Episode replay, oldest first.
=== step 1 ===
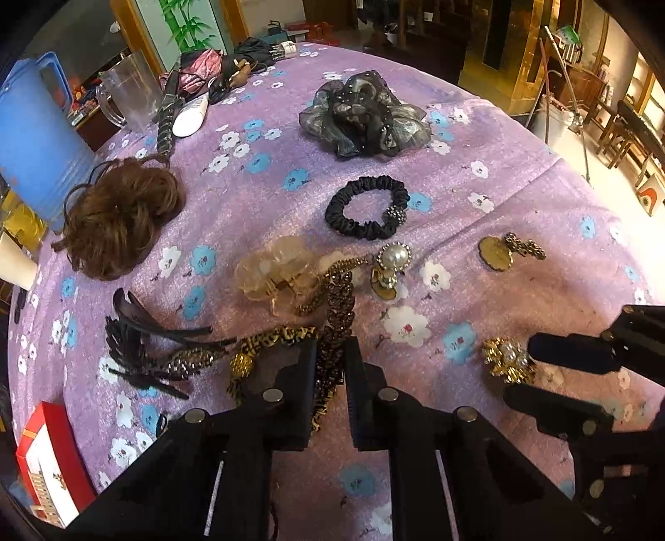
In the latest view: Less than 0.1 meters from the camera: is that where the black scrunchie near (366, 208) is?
no
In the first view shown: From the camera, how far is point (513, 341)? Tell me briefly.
From the lens, point (513, 341) is about 0.107 meters away.
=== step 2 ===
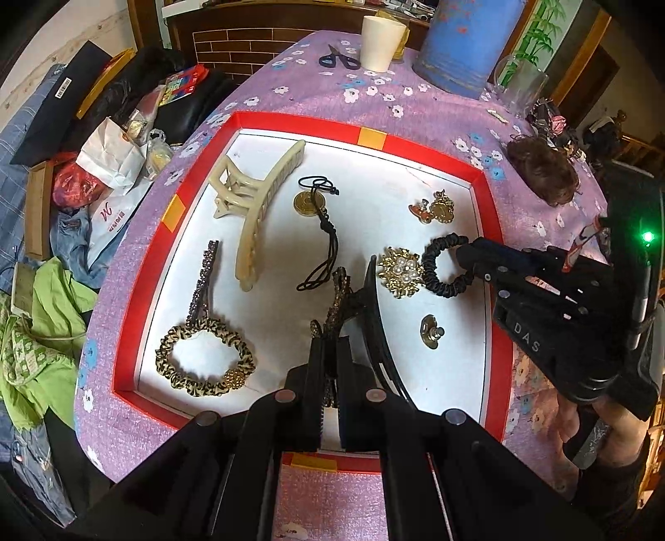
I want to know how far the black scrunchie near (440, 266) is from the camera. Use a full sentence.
The image puts the black scrunchie near (440, 266) at a depth of 0.192 meters.
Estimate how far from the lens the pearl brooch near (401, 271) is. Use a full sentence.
The image puts the pearl brooch near (401, 271) at a depth of 0.185 meters.
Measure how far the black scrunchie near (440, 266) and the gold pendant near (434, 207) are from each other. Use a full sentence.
The distance from the black scrunchie near (440, 266) to the gold pendant near (434, 207) is 0.059 meters.
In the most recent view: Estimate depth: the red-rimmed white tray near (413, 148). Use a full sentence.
Seen from the camera, the red-rimmed white tray near (413, 148) lies at a depth of 0.217 meters.
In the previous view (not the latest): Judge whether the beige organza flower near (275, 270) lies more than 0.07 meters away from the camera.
yes
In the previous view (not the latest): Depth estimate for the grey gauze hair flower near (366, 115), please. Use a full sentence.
The grey gauze hair flower near (366, 115) has a depth from the camera of 0.153 meters.
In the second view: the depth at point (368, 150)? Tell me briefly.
Along the camera's viewing axis, point (368, 150) is 0.227 meters out.
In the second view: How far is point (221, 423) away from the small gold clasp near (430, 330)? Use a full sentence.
The small gold clasp near (430, 330) lies at a distance from point (221, 423) of about 0.149 meters.
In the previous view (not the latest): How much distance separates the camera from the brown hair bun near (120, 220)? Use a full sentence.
The scene depth at the brown hair bun near (120, 220) is 0.137 meters.
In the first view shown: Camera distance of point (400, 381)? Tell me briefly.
The camera sees point (400, 381) at a depth of 0.118 meters.
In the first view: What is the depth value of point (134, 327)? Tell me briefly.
Point (134, 327) has a depth from the camera of 0.107 meters.
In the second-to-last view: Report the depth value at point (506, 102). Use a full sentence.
From where the picture was taken, point (506, 102) is about 1.021 meters away.
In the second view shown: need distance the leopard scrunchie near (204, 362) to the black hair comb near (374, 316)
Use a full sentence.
The vector from the leopard scrunchie near (204, 362) to the black hair comb near (374, 316) has a length of 0.116 meters.
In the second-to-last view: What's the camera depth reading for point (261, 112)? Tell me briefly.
In camera coordinates, point (261, 112) has a depth of 0.244 meters.
